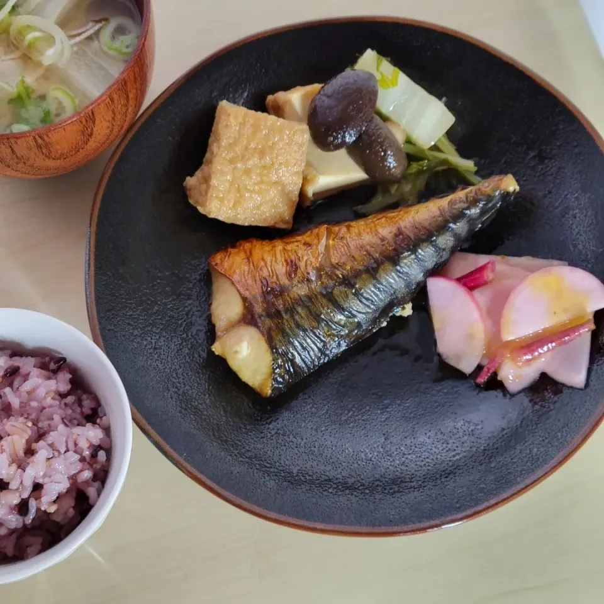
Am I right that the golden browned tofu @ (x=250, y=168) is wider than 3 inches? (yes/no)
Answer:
No.
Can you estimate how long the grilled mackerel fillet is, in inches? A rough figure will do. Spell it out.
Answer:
Six inches.
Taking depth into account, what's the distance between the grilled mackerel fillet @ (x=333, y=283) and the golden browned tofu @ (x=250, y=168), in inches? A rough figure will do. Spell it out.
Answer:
Two inches.
